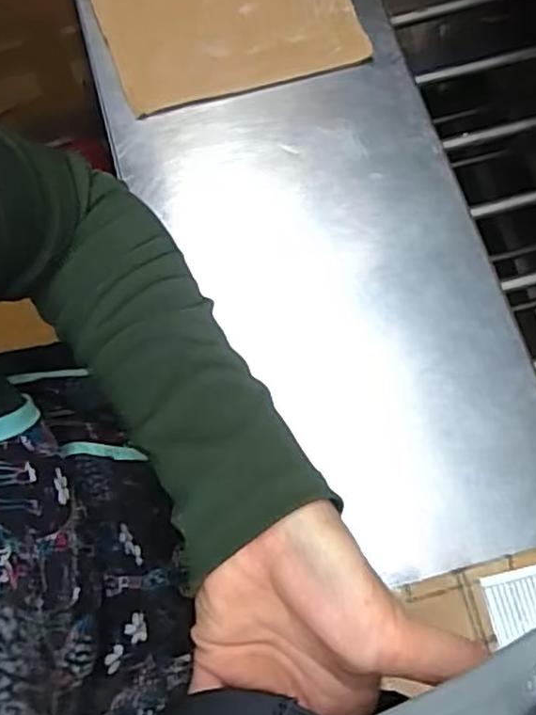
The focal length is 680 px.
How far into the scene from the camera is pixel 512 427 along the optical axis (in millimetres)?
445

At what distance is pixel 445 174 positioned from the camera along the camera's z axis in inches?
19.45

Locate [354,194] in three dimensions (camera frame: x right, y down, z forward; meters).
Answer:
(0.062, -0.119, 0.488)

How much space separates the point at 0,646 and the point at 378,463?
10.28 inches

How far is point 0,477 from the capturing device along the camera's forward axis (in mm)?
254

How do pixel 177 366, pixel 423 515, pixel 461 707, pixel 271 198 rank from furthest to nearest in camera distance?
pixel 271 198, pixel 423 515, pixel 177 366, pixel 461 707

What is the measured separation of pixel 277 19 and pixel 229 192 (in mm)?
150

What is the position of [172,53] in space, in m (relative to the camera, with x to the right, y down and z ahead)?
(-0.073, -0.235, 0.510)

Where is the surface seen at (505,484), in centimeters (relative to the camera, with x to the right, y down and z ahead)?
(14.8, 7.7, 43.5)

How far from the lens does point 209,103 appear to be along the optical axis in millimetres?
505

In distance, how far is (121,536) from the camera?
16.70 inches

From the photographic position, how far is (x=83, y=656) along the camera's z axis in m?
0.34

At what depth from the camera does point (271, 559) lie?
250 mm

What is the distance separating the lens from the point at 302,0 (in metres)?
0.52

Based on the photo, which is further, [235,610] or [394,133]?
[394,133]

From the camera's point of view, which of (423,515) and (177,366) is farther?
(423,515)

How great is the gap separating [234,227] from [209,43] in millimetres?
153

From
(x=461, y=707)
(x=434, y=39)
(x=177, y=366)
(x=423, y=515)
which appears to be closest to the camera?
(x=461, y=707)

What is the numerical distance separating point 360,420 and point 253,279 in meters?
0.12

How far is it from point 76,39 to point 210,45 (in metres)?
0.37

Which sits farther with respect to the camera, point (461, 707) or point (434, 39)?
point (434, 39)

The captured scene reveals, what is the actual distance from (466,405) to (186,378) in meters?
0.23

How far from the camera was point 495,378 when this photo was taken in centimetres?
45.3
